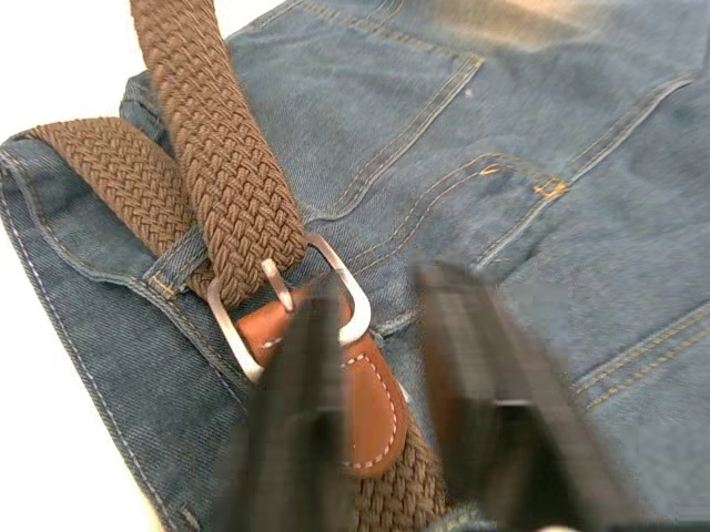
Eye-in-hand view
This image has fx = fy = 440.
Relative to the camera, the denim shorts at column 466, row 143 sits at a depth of 8.8 inches.
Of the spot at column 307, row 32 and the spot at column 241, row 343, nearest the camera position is the spot at column 241, row 343.
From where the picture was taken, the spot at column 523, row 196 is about 7.8 inches away.
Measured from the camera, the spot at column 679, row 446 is 5.6 inches away.
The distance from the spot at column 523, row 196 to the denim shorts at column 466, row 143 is 1.7 inches.
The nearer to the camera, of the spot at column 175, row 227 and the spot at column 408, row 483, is the spot at column 408, row 483.
